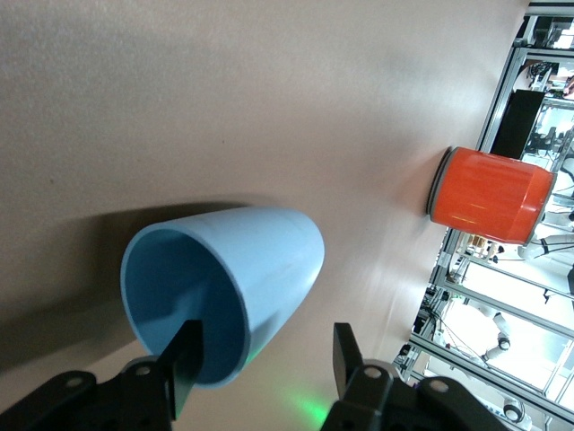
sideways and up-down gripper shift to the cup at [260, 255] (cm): left: 0 / up: 5
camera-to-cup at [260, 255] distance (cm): 16
